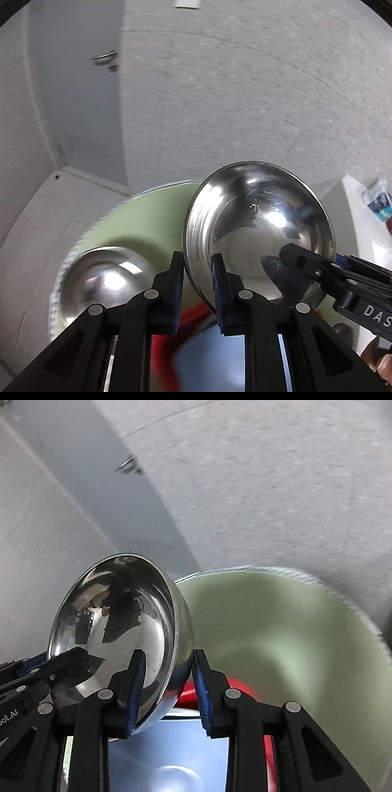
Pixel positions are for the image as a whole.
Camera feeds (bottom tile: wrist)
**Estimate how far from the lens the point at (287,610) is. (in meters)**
approx. 0.26 m

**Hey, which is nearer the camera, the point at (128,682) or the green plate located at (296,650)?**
the point at (128,682)

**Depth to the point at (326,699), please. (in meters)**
approx. 0.18 m

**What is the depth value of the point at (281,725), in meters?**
approx. 0.07 m

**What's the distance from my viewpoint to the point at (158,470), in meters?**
approx. 0.77 m

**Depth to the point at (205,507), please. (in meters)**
approx. 0.85 m

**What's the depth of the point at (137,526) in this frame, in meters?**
approx. 1.29 m

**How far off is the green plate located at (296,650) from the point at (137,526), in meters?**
approx. 1.30 m

